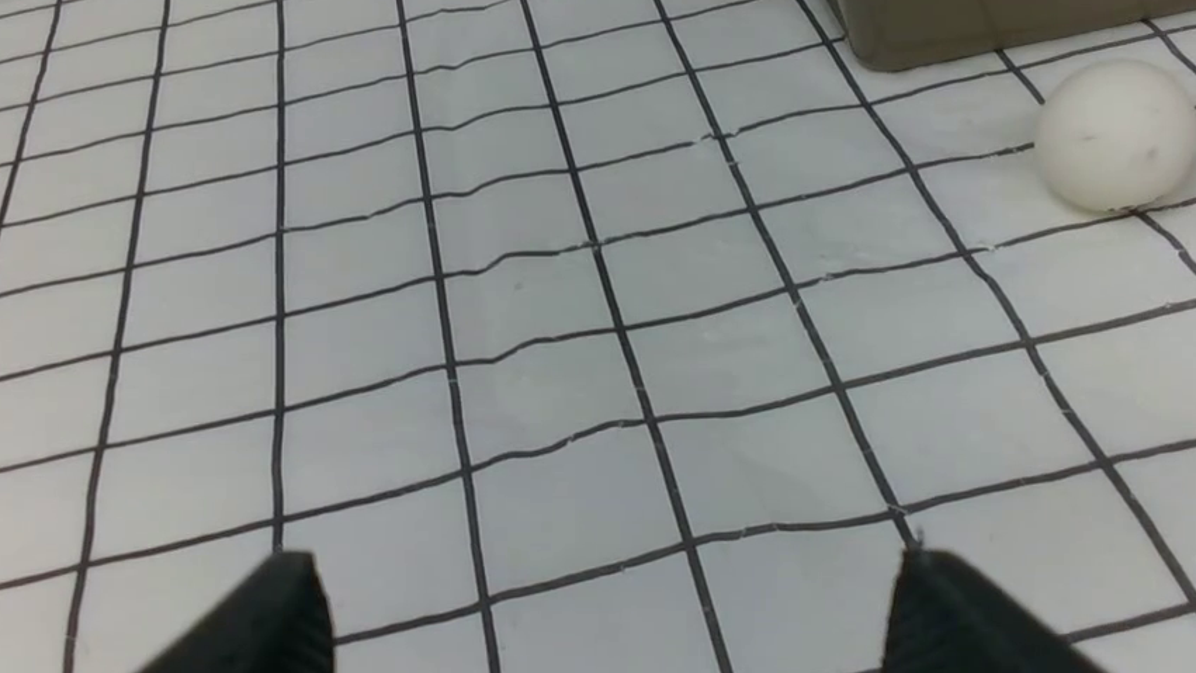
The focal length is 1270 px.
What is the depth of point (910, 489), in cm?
29.1
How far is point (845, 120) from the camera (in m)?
0.401
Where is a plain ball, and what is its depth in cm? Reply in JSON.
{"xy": [1120, 120], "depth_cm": 33.5}
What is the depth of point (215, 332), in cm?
36.9
